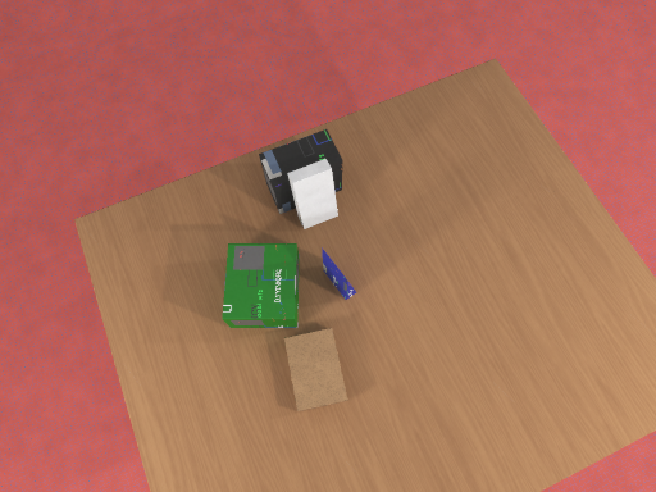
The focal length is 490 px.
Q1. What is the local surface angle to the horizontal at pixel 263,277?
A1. 0 degrees

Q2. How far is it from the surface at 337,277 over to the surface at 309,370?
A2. 5.9 inches

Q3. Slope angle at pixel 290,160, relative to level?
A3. 0 degrees

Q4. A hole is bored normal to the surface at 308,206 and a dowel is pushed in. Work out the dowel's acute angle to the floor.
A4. 13 degrees

